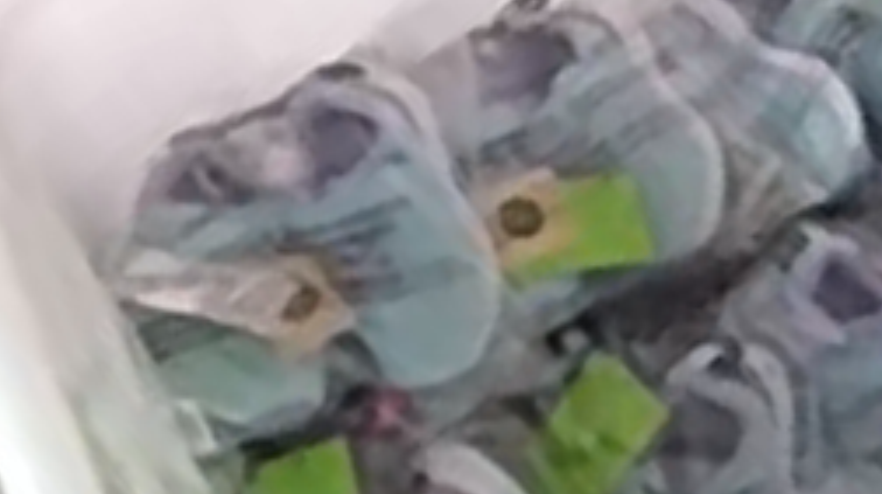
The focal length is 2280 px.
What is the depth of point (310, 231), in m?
1.043
